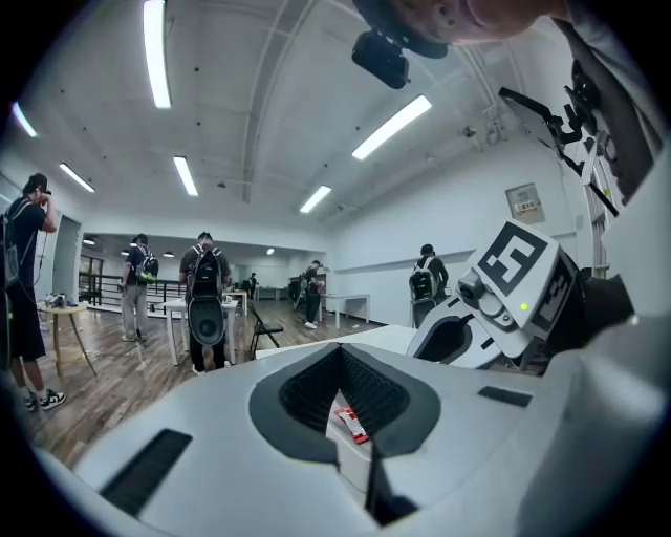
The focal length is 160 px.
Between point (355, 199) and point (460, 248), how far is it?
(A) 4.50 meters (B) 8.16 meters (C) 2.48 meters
C
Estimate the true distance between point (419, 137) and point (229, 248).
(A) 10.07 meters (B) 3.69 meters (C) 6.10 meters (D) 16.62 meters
C
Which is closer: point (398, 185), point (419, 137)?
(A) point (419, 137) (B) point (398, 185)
A
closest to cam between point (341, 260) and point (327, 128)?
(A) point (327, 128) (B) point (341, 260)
A
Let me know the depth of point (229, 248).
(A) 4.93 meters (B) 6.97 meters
A
